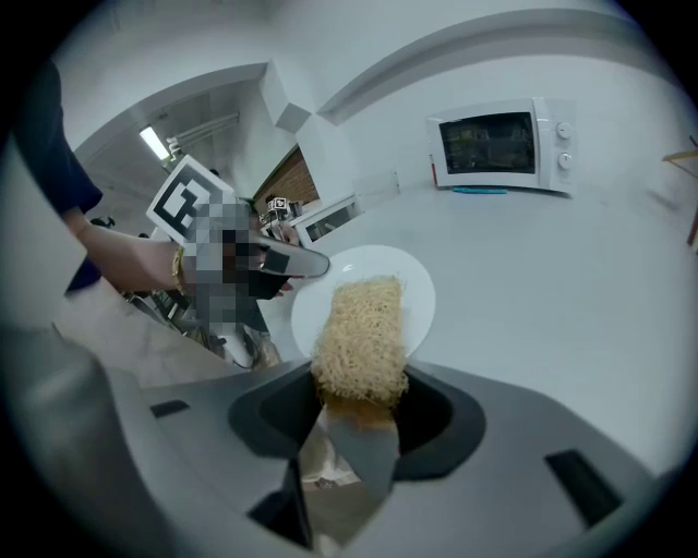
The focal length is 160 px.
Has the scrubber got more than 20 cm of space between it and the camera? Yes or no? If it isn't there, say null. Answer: no
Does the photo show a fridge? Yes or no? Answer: no
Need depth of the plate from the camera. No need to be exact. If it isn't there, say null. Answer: 16 cm
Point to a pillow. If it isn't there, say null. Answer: null
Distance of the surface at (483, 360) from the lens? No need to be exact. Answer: 9 cm
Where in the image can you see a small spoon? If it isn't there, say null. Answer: null
